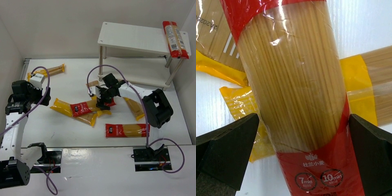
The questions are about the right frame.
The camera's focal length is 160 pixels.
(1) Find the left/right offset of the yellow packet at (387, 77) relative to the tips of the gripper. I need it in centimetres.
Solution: Right by 8.4 centimetres.
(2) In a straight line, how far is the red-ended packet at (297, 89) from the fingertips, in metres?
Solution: 0.039 metres.
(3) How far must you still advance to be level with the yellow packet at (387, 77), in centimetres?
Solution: 3.6 centimetres.
